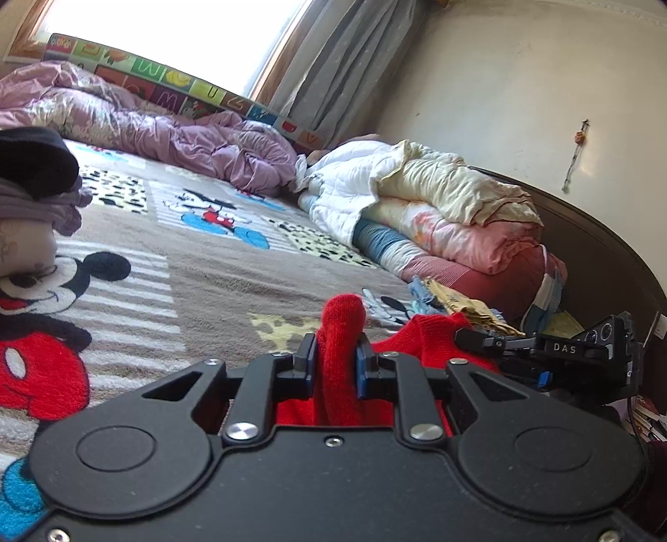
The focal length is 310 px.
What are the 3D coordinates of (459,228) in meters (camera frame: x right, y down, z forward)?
(0.329, -0.105, 0.776)

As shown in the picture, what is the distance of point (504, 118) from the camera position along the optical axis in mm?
1313

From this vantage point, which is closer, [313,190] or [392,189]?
[392,189]

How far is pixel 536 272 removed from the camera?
745mm

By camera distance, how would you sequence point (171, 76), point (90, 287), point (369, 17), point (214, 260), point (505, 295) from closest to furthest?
point (90, 287) → point (214, 260) → point (505, 295) → point (171, 76) → point (369, 17)

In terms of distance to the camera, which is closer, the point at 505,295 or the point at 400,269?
the point at 505,295

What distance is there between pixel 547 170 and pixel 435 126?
0.734 meters

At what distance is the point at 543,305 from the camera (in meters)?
0.730

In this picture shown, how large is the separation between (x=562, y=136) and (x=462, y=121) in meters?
0.593

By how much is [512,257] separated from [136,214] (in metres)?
0.888

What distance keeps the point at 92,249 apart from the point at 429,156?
1.067 metres

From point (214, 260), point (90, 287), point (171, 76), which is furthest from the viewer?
point (171, 76)

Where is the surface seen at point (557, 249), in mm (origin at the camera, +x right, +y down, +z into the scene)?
(854, -71, 970)

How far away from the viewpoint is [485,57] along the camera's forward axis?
1.399m

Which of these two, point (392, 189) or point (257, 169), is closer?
point (392, 189)

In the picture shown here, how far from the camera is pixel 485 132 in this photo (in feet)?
4.572

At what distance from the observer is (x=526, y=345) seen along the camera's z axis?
0.206 meters

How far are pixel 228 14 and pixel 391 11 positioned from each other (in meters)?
1.065

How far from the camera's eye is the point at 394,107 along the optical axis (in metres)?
1.879

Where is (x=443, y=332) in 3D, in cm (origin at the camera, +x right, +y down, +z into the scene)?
(9.0, 5.4, 24.4)

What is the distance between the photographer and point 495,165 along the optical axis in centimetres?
133.6

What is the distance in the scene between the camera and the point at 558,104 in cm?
108.5

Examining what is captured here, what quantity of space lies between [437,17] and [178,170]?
2155 millimetres
